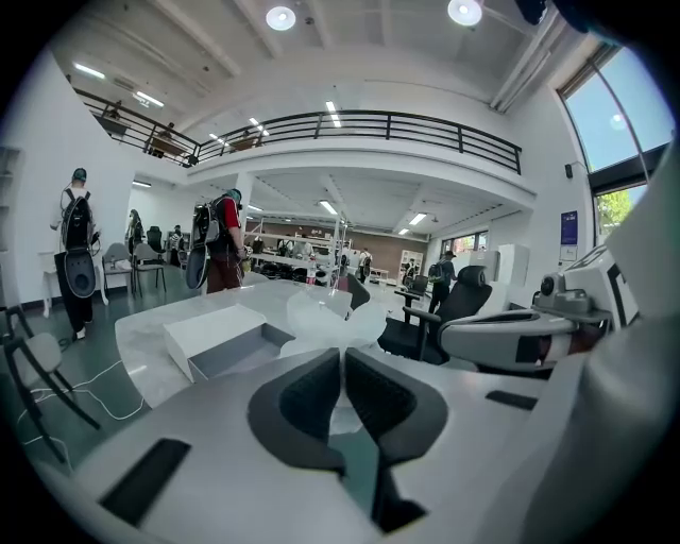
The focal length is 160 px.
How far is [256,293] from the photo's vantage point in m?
0.86

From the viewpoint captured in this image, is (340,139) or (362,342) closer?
(362,342)

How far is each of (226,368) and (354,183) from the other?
3697mm

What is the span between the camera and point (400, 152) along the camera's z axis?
1956 mm

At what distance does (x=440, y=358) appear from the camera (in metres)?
0.94

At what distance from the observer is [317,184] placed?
3.49 meters

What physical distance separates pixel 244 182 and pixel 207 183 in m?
1.59

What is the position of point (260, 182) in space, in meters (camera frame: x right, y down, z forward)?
(-1.963, -2.218, 3.459)

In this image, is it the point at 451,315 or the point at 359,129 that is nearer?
the point at 451,315

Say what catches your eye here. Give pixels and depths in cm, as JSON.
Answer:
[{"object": "box", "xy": [230, 345], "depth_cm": 31.6}]

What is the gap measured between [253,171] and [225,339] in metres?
3.33

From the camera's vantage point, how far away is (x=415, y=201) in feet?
11.07

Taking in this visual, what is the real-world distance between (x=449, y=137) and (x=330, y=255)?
2923mm

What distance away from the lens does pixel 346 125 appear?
2.27m

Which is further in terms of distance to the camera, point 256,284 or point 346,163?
point 346,163

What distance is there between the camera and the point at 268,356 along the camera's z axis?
38.0 cm

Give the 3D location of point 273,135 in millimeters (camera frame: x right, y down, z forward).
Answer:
(-1364, -2804, 2581)

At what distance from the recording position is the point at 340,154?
217.5 centimetres
